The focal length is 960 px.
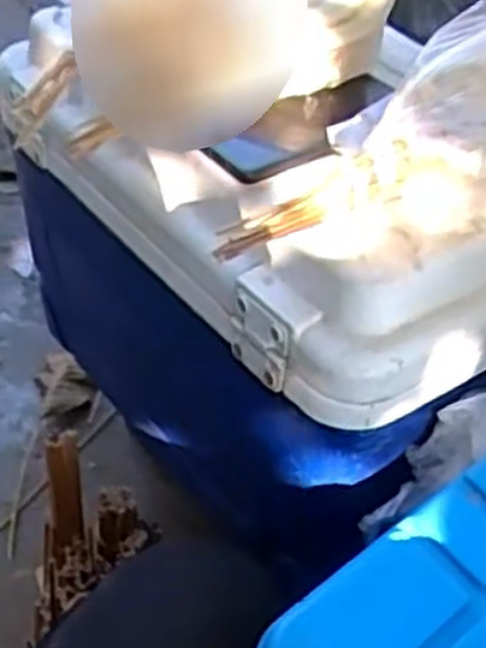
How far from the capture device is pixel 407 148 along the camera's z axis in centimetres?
58.5

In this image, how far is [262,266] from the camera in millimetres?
628

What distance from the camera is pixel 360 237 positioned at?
0.61 m

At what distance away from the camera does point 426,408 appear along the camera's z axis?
2.040 feet

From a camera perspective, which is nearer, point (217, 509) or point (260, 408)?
point (260, 408)

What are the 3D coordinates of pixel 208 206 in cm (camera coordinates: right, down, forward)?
(-2.3, -8.0, 66.9)

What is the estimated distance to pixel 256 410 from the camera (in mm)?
678

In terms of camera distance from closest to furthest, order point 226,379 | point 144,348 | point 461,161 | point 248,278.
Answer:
point 461,161 → point 248,278 → point 226,379 → point 144,348

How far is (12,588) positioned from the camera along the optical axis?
106.3cm

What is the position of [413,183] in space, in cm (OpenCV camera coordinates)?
(10.4, -8.5, 58.8)

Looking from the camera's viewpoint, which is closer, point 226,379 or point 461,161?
point 461,161

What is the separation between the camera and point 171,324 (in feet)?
2.47

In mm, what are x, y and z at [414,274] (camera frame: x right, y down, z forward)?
(105, -30, 582)

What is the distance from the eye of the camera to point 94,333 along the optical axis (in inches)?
36.02

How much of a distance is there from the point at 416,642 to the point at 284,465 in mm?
210

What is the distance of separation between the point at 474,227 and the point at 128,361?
0.38 meters

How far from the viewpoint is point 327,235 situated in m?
0.61

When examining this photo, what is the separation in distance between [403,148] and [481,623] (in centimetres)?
28.4

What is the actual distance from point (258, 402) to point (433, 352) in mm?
139

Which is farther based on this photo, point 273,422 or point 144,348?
point 144,348

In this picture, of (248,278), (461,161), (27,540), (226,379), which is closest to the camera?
(461,161)

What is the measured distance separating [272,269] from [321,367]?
0.263 ft

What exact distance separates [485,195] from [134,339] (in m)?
0.37
